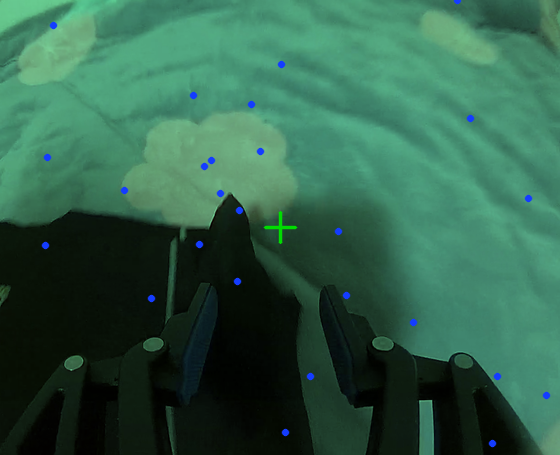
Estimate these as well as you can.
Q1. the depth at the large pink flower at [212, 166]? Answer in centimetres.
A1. Around 21.7 cm.

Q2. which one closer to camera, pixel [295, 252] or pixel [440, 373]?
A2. That would be pixel [440, 373].

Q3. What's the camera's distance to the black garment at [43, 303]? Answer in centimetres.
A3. Approximately 15.3 cm.

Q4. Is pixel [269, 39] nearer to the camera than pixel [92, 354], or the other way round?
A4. I'd say pixel [92, 354].

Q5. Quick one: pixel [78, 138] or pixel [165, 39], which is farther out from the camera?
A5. It would be pixel [165, 39].

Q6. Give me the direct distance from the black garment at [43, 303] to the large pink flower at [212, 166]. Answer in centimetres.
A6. ~17.9 cm

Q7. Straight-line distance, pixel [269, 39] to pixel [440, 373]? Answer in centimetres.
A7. approx 33.9 cm

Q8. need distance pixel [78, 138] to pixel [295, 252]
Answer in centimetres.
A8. My estimate is 26.0 cm.

